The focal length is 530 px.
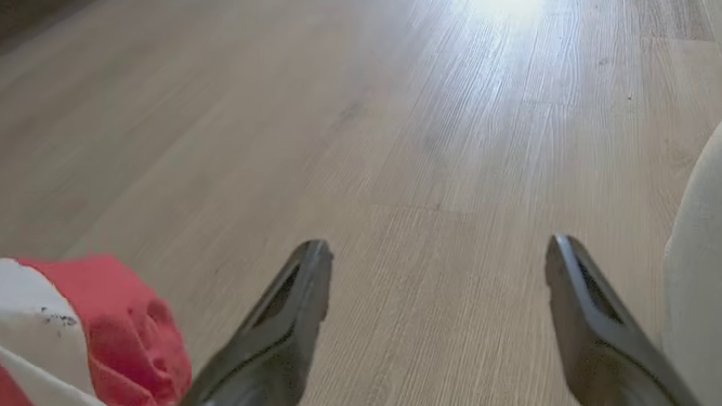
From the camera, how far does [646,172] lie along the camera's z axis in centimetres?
72.4

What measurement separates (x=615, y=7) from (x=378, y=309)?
0.930 metres

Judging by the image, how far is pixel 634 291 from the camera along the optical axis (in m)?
0.583

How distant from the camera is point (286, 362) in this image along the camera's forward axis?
89 mm

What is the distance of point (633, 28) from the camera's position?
1.044m

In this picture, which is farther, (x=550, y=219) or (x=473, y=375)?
(x=550, y=219)

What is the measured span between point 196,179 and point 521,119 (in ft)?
1.703

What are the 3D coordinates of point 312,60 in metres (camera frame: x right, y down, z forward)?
(-0.097, -0.287, 1.091)

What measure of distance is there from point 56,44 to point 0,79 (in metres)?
0.151

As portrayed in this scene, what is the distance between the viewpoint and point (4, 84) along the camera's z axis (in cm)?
116.7

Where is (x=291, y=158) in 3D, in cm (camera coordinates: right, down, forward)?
(-10.6, -6.8, 85.7)

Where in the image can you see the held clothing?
(34, 385)

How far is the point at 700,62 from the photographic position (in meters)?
0.920

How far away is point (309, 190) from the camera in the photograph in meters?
0.794

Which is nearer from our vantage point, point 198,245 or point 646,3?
point 198,245

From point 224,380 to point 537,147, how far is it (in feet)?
2.553

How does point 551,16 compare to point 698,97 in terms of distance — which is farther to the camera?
point 551,16

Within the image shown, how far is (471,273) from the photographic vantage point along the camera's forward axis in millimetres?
638
